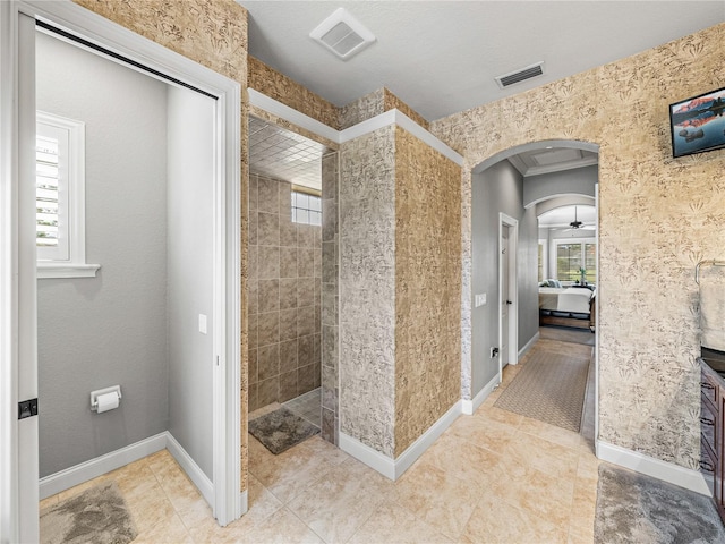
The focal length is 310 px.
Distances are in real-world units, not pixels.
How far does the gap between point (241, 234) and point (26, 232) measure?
83 cm

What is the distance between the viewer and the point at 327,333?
99.8 inches

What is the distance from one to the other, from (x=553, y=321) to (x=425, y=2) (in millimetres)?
7097

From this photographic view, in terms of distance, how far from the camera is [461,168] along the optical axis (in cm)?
302

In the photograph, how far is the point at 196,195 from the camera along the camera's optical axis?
1.98 m

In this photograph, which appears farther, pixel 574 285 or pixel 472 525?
pixel 574 285

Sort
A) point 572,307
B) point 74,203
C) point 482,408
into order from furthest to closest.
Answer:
point 572,307, point 482,408, point 74,203

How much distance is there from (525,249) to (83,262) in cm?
545

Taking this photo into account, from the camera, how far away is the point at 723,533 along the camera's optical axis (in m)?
1.67

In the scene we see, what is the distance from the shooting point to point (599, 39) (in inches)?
80.0

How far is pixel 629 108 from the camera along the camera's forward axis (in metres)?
2.21

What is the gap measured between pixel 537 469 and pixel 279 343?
8.49 ft

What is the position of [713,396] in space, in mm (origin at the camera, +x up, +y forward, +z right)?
(-711, 1757, 2008)

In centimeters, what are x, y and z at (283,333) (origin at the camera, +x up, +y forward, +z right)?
(-70, 348, -89)

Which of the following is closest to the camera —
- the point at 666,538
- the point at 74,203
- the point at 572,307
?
the point at 666,538

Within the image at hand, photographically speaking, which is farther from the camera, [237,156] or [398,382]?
[398,382]

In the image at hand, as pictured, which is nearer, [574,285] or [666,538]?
[666,538]

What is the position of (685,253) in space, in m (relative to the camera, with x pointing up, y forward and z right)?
(0.12, 2.03, 2.14)

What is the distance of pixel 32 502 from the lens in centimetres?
113

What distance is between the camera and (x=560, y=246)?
11219mm

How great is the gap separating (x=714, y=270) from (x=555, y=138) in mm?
1387

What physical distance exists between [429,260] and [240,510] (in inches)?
81.7

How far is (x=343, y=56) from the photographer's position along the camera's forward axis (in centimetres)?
212
